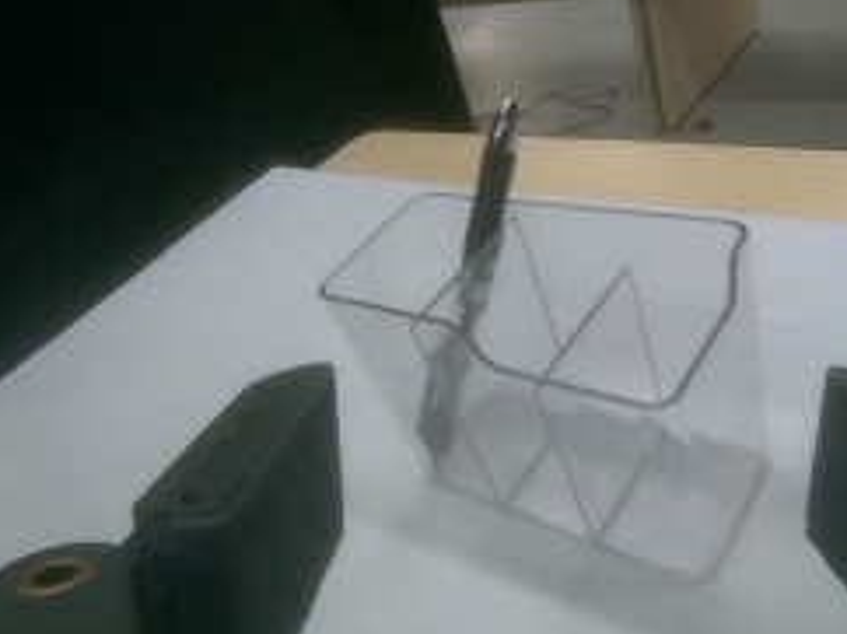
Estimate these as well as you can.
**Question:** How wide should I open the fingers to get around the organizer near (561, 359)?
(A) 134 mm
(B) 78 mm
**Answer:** (A)

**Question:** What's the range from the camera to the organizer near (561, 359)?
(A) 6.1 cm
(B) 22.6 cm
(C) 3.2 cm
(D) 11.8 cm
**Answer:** (B)

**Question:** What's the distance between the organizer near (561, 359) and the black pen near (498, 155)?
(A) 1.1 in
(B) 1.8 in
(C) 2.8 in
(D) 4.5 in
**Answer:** (C)

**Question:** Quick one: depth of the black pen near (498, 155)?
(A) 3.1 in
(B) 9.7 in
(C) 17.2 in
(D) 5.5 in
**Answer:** (B)

